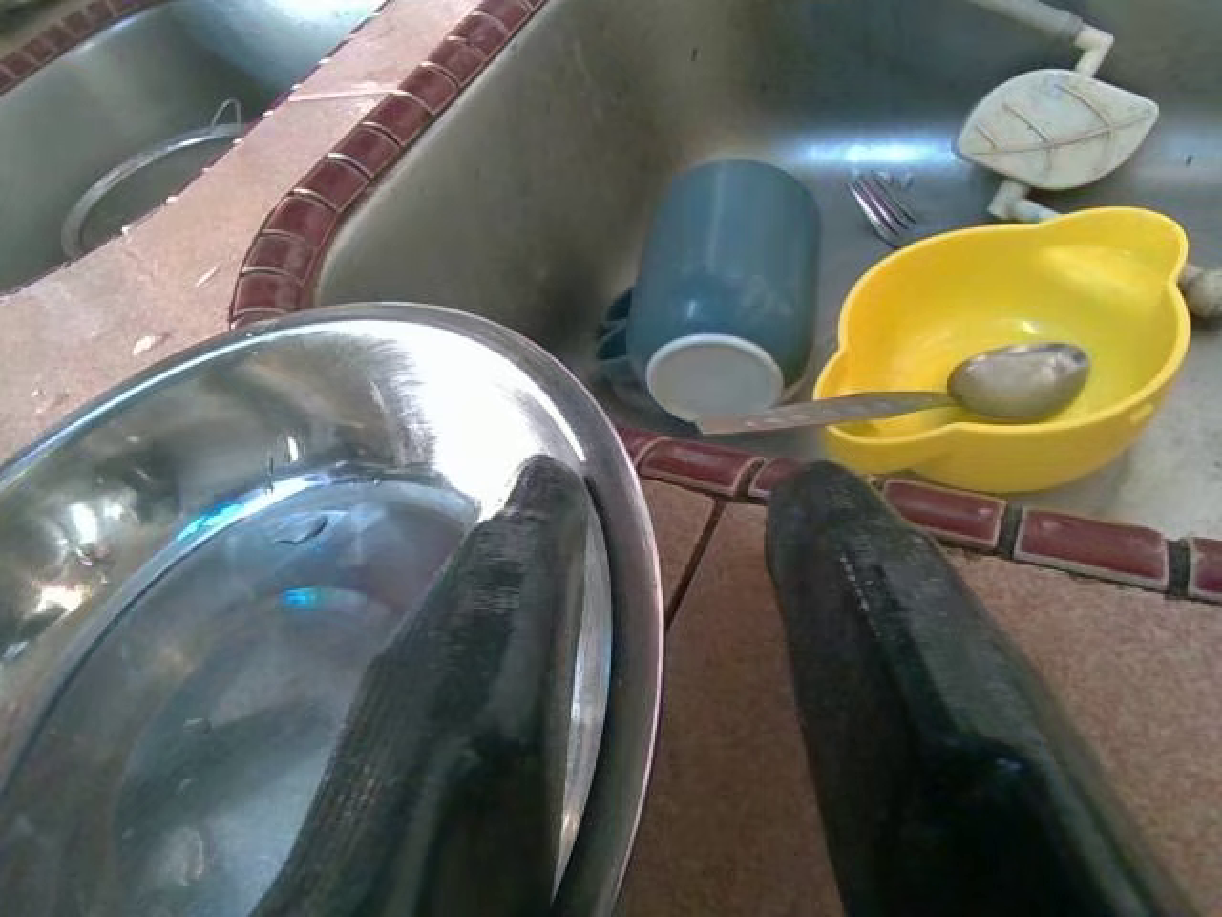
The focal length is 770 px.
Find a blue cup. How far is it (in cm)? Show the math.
Position in the image: (722, 297)
Edge pixels: (636, 285), (813, 293)
Apparent size = sqrt((813 - 636)^2 + (293 - 285)^2) = 177 px
True size ≈ 7.6 cm
Depth = focal length * true size / apparent size = 770 * 7.6 / 177 = 33.1 cm
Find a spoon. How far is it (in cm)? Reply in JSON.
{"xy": [1020, 383], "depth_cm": 28.2}
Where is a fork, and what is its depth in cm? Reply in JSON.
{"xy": [875, 191], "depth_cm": 40.2}
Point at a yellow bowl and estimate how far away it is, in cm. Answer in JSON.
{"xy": [1083, 277], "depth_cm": 27.9}
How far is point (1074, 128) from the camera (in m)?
0.35
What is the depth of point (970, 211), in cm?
37.8
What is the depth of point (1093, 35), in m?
0.34
